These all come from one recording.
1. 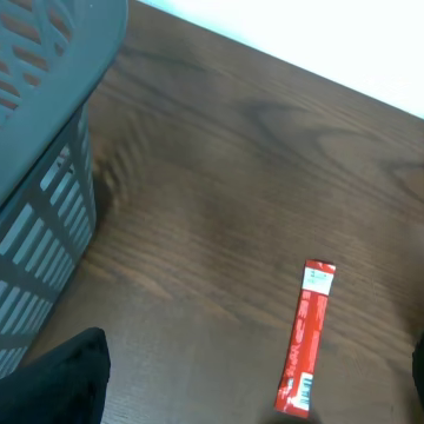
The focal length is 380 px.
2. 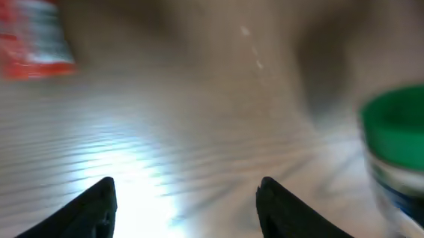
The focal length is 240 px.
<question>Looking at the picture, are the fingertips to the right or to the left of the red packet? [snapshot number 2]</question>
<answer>Right.</answer>
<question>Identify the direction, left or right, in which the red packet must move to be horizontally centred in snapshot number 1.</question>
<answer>Left.</answer>
